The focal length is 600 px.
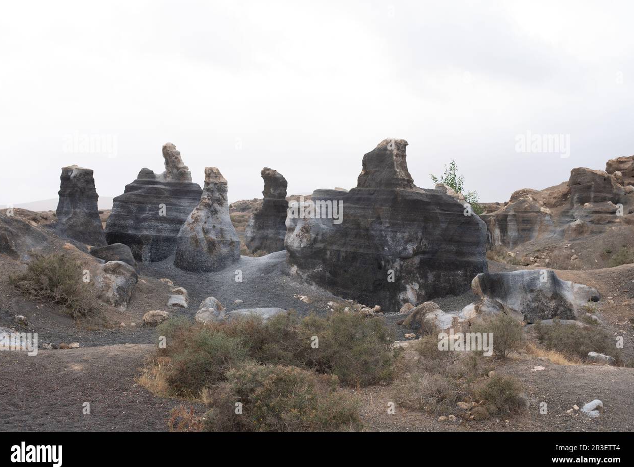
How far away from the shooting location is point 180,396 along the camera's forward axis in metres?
9.06

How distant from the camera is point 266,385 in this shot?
7.45 meters

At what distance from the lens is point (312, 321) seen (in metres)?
11.5

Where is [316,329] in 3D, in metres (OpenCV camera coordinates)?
(0.00, 1.79, 11.27)

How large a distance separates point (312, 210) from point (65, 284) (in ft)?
30.7

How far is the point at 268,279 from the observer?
22307 millimetres

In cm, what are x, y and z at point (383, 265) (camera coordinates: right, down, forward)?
(223, 106, 2016)

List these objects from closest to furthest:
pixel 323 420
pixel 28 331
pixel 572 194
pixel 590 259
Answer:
1. pixel 323 420
2. pixel 28 331
3. pixel 590 259
4. pixel 572 194

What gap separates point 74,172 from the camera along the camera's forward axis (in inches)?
1062

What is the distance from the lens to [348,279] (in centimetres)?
2072

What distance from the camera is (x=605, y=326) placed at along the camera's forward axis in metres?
16.0

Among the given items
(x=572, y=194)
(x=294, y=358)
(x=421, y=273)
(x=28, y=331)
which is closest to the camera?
(x=294, y=358)

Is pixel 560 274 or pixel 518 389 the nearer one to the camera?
pixel 518 389

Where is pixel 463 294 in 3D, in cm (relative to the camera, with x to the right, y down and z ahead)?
(475, 197, 1954)

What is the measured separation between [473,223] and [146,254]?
1453cm

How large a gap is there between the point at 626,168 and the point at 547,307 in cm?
2877

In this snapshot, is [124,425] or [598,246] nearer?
[124,425]

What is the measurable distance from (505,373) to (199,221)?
685 inches

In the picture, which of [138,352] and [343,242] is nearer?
[138,352]

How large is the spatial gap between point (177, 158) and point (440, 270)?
46.6ft

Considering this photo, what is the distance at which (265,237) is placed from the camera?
34899 mm

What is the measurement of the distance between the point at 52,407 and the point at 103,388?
101 cm

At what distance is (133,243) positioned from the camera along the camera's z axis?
27.0m
